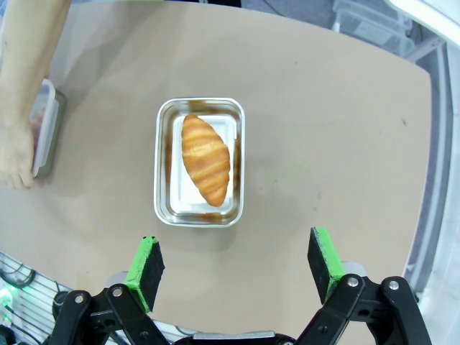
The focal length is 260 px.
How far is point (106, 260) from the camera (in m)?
0.42
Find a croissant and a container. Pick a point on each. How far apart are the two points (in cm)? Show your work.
Croissant: at (205, 152), depth ≈ 36.6 cm
Container: at (50, 102), depth ≈ 36.4 cm
Gap across the image ≈ 29.2 cm
Depth gap = 36.6 - 36.4 = 0.2 cm
Distance = √(gap across the image² + depth gap²) = √(29.2² + 0.2²) = 29.2 cm
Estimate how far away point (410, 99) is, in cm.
41.5
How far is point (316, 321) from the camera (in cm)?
7.4
